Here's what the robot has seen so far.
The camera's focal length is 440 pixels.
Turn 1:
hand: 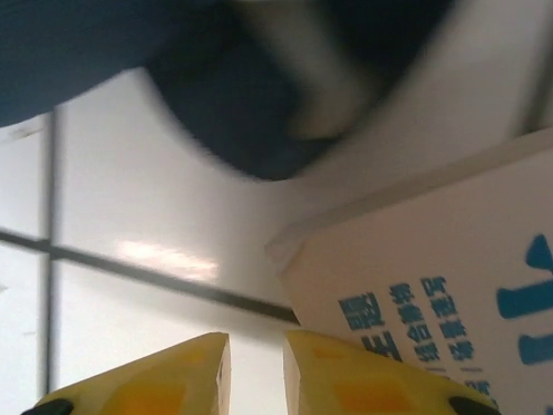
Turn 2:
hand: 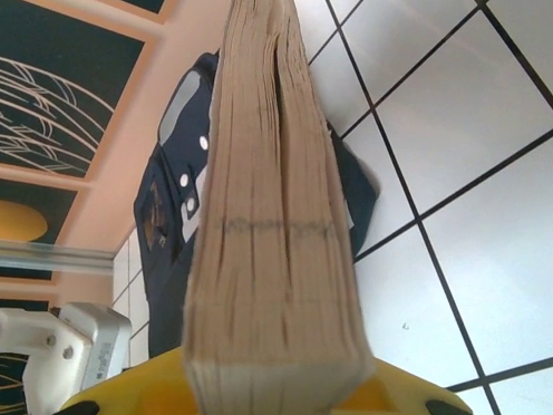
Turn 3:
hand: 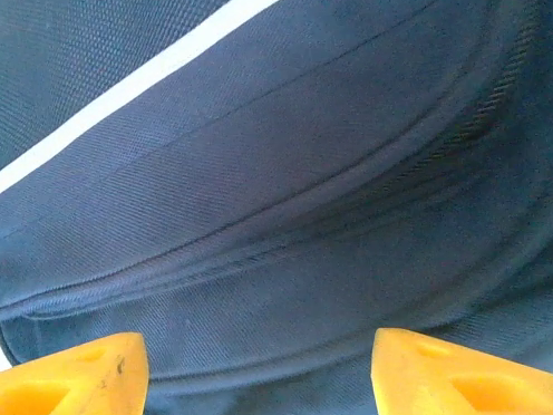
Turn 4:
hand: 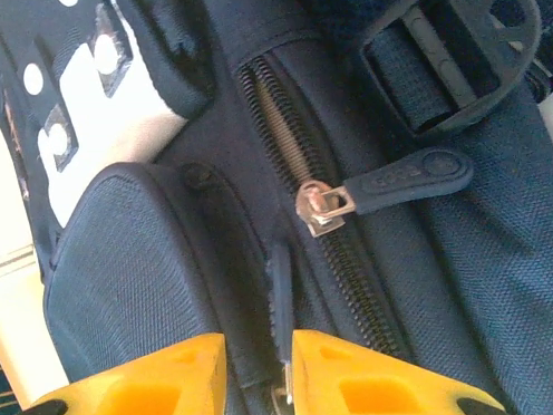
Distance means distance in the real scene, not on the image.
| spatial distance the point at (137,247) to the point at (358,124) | 74 mm |
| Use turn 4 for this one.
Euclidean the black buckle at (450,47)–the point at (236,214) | 70 mm |
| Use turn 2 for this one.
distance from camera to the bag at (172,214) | 480 mm |
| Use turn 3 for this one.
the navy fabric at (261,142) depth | 126 mm |
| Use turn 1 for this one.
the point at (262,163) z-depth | 87 mm |
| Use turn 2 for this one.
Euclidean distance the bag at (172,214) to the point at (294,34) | 413 mm |
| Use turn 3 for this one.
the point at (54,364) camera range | 74 mm |
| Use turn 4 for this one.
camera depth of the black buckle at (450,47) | 100 mm |
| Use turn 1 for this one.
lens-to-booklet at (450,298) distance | 81 mm |
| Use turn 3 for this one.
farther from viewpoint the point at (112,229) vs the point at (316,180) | The point at (112,229) |
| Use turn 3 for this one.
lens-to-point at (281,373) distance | 144 mm |
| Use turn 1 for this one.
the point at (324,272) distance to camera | 84 mm |
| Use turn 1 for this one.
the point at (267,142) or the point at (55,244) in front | The point at (267,142) |
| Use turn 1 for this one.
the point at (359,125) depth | 87 mm |
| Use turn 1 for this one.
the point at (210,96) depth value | 83 mm |
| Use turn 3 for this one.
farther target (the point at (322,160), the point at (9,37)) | The point at (9,37) |
